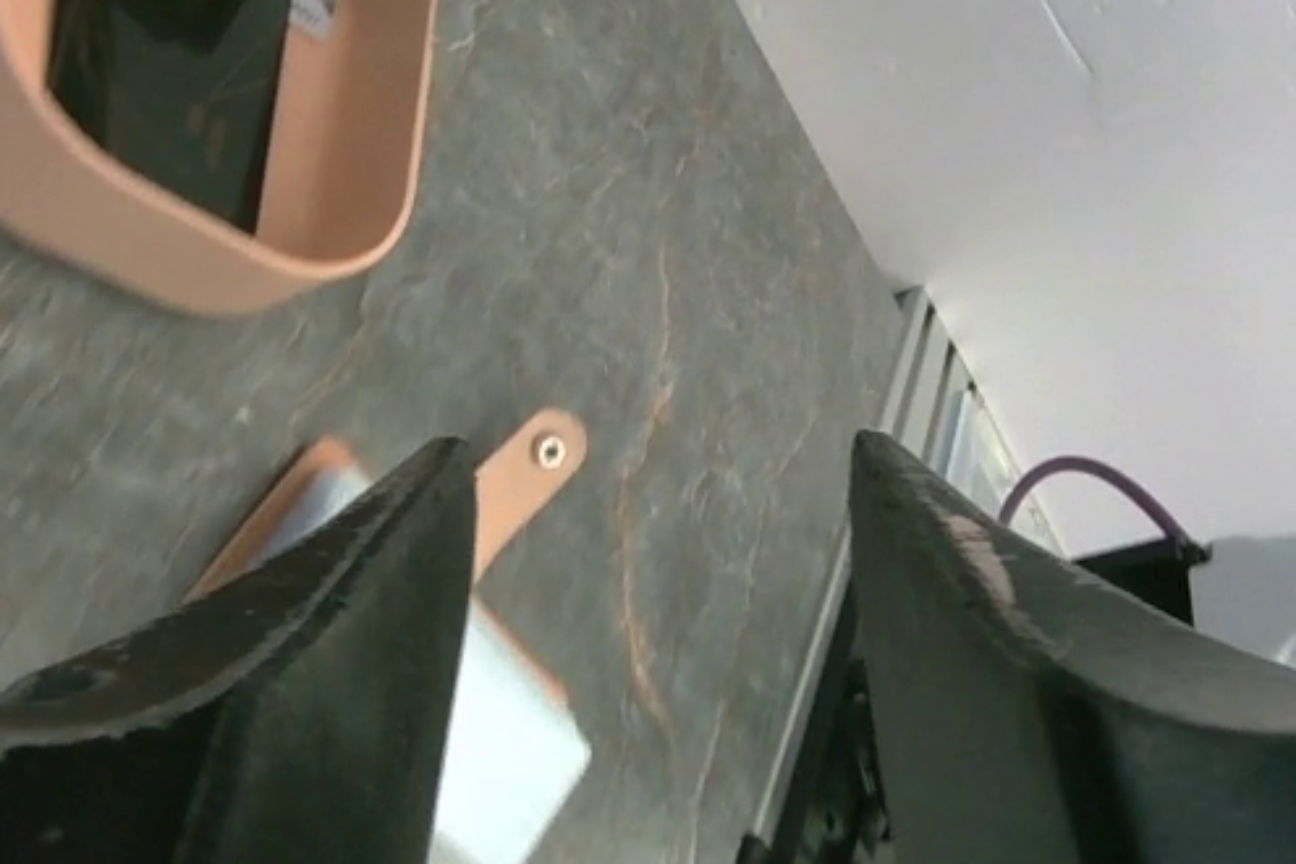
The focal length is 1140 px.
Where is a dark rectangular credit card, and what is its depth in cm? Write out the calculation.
Location: (171, 1)
Edge pixels: (55, 28), (280, 60)
Size in pixels = sqrt((280 - 55)**2 + (60 - 28)**2) = 227 px
Real size ~ 5.6 cm
Depth = focal length * real size / size in pixels = 1140 * 5.6 / 227 = 28.1 cm
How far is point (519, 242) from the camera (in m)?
0.374
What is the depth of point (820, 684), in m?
0.447
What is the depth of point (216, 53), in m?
0.280
